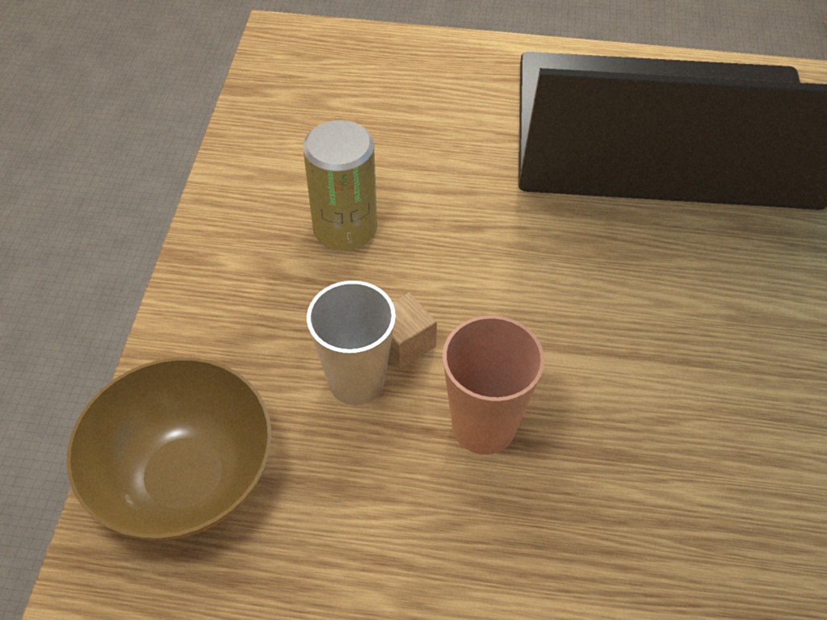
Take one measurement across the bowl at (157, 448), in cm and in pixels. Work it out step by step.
True size ≈ 16.0 cm
Opposite edges: (67, 448), (269, 448)
Size in pixels = 269 − 67 = 202 px
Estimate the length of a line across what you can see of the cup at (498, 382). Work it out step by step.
True size ≈ 7.5 cm
Opposite edges: (447, 390), (539, 377)
Size in pixels = √((539 − 447)² + (390 − 377)²) = 93 px
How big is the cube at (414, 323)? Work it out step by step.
True size ≈ 5.7 cm
Opposite edges: (411, 362), (416, 300)
Size in pixels = √((416 − 411)² + (362 − 300)²) = 62 px
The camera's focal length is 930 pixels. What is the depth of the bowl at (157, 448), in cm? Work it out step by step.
Depth = focal length × true size / size in pixels = 930 × 16.0 / 202 = 73.7 cm
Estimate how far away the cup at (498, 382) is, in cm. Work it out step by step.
Depth = focal length × true size / size in pixels = 930 × 7.5 / 93 = 75.0 cm
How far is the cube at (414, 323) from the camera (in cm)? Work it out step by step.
Depth = focal length × true size / size in pixels = 930 × 5.7 / 62 = 85.5 cm
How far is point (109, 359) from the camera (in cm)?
162.7
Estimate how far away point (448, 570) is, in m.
0.751
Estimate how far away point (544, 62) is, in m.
1.100
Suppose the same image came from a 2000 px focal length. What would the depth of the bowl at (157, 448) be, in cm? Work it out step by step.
Depth = focal length × true size / size in pixels = 2000 × 16.0 / 202 = 158.4 cm
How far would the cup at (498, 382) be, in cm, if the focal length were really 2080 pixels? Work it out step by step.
Depth = focal length × true size / size in pixels = 2080 × 7.5 / 93 = 167.7 cm
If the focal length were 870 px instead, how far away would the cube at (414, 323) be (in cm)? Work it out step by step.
Depth = focal length × true size / size in pixels = 870 × 5.7 / 62 = 80.0 cm
